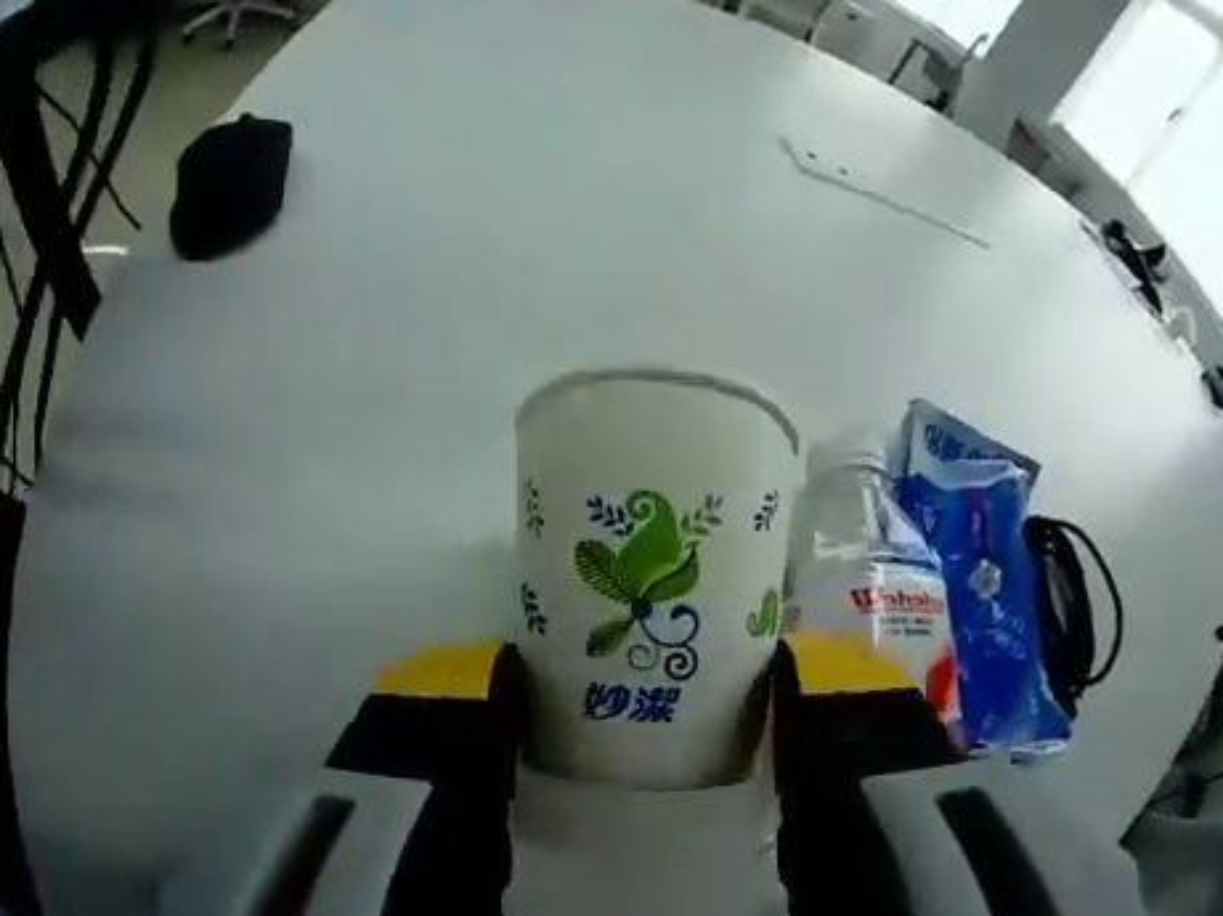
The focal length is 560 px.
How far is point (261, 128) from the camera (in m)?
0.216
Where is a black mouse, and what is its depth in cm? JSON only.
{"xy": [232, 176], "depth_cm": 19.3}
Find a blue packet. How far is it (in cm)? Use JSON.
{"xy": [966, 508], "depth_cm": 22.1}
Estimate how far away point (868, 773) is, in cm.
6.3
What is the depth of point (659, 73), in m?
0.487
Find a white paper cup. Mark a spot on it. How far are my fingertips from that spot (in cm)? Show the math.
Where the fingertips would meet: at (635, 616), depth ≈ 12.4 cm
White paper cup: at (656, 476), depth ≈ 9.9 cm
Forward = object depth − fingertip depth = 9.9 − 12.4 = -2.5 cm
Right of the fingertips ≈ 0.4 cm
Down from the fingertips ≈ -3.7 cm
Total distance = √(forward² + right² + down²) = √((-2.5)² + 0.4² + (-3.7)²) = 4.5 cm
